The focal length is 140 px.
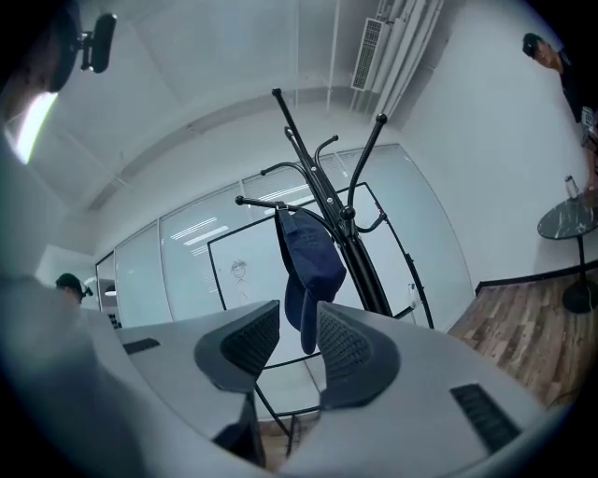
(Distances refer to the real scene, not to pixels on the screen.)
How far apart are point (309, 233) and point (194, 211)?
1.54 metres

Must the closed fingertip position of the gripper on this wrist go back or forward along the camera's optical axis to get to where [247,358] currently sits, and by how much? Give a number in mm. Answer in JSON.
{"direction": "back", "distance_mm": 36}

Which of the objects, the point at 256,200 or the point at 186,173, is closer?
the point at 256,200

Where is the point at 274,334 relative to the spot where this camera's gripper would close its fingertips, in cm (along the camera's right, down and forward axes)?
(-1.3, 2.6, -1.0)

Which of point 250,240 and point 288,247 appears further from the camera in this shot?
point 250,240

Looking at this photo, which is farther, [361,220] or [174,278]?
[174,278]

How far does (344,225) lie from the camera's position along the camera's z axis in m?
0.28

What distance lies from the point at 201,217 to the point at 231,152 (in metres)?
0.86

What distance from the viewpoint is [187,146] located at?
59.39 inches

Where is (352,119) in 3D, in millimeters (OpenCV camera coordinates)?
(771, -1679, 1634)

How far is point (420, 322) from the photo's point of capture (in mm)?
974

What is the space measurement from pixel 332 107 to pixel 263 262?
2390mm

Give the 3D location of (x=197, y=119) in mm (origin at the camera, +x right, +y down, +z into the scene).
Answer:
(-1369, -1546, 1328)

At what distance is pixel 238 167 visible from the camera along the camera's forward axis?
139.2 cm

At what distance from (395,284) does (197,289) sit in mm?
1523

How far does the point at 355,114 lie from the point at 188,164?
8.106ft

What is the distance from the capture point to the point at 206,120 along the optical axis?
1.46 meters

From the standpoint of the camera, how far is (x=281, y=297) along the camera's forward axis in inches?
29.56

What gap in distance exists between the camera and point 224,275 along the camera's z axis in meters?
0.80

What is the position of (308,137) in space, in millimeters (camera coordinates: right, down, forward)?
(112, -1170, 1503)

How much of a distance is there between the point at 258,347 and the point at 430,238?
6.024 feet

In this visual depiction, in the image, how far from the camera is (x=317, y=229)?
20.7 centimetres

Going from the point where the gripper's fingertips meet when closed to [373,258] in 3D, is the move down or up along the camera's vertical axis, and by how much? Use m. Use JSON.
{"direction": "down", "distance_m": 0.087}

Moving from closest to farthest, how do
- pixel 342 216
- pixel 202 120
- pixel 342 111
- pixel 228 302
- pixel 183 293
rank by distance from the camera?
pixel 342 216, pixel 228 302, pixel 183 293, pixel 202 120, pixel 342 111

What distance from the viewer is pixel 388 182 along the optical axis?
137.2 cm

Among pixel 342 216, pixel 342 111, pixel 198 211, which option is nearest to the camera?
pixel 342 216

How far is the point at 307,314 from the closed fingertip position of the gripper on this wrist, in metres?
0.10
